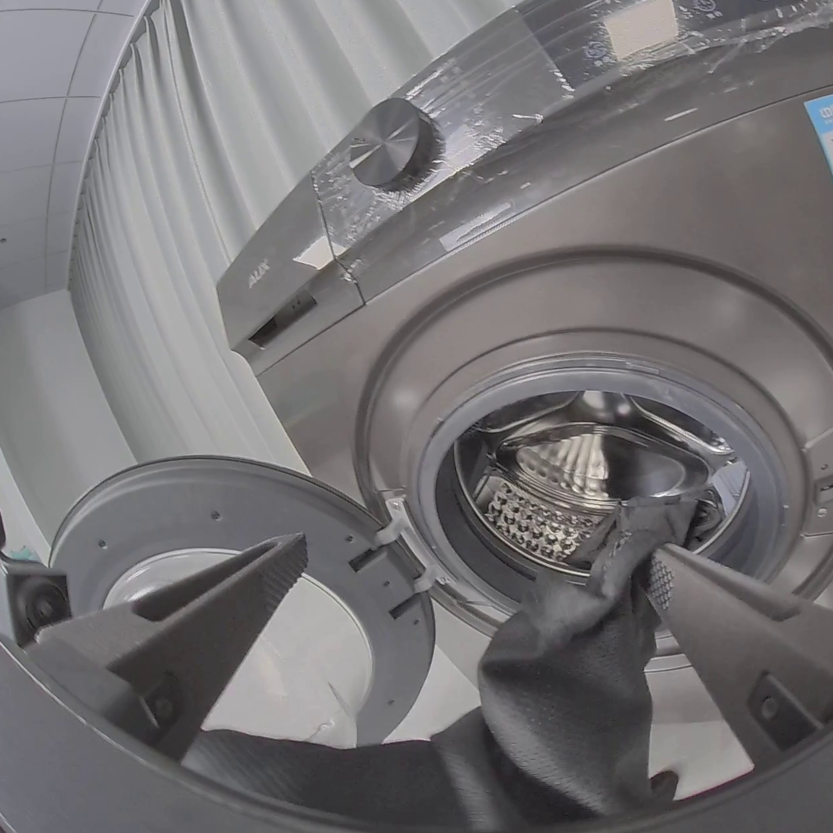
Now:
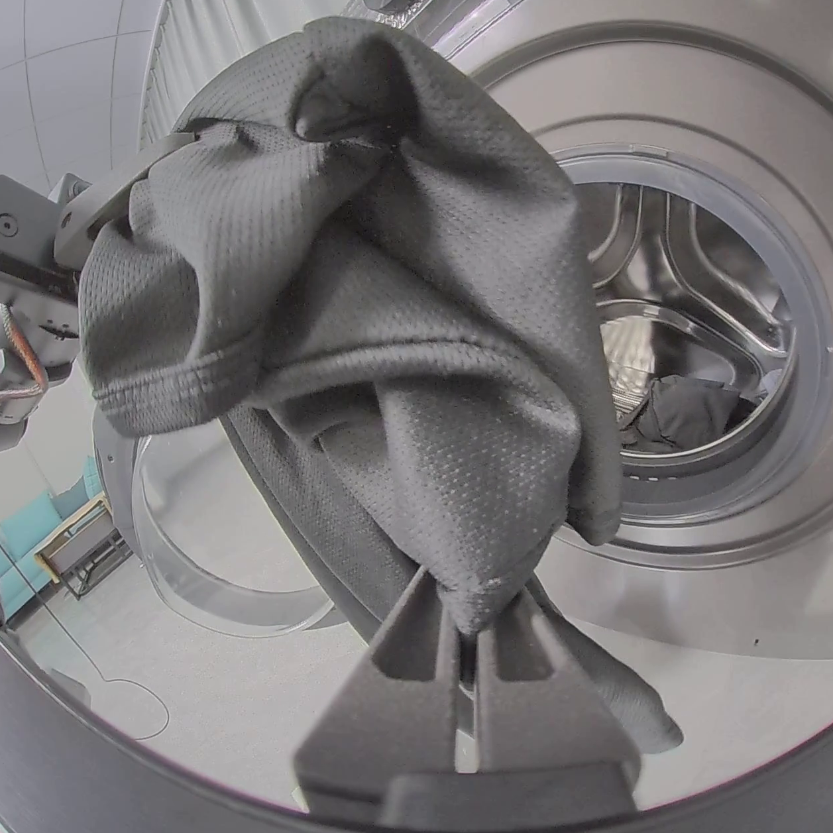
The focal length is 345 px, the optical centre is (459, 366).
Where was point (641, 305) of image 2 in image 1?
[593, 426]
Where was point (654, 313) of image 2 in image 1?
[604, 430]
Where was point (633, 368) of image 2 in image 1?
[587, 476]
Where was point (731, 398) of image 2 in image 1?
[689, 509]
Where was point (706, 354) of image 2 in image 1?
[655, 457]
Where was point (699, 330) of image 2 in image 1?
[647, 440]
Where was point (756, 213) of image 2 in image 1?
[727, 413]
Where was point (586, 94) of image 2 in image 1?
[582, 307]
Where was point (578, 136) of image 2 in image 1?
[572, 344]
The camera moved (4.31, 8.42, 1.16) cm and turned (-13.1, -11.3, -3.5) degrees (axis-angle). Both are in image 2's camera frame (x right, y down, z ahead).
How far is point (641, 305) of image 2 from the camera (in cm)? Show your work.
Same point in image 1: (593, 426)
Lens distortion: too large to triangulate
Estimated depth ≈ 47.3 cm
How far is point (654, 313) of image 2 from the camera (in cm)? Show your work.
Same point in image 1: (604, 430)
Lens distortion: too large to triangulate
Estimated depth ≈ 46.3 cm
